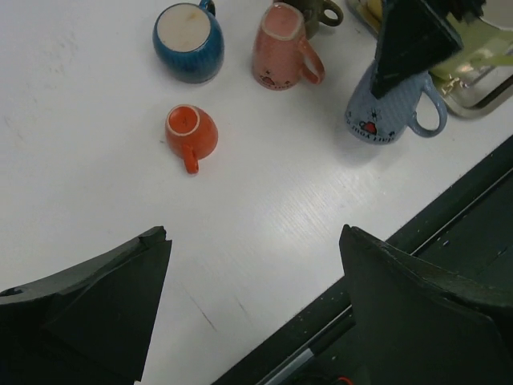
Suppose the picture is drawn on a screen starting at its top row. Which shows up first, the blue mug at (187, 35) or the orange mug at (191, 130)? the blue mug
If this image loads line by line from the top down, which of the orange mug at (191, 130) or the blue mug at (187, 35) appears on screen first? the blue mug
